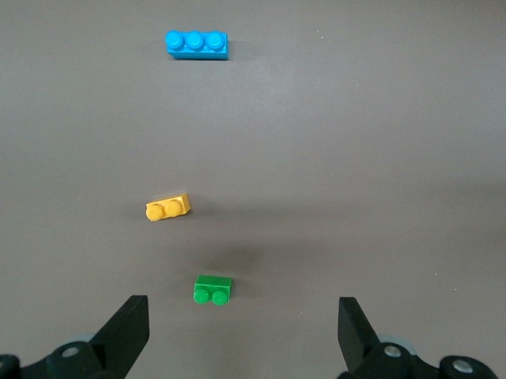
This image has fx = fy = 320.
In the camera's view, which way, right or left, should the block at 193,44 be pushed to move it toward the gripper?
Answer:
Right.
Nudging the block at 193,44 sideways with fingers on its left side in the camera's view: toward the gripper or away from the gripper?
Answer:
Toward the gripper.
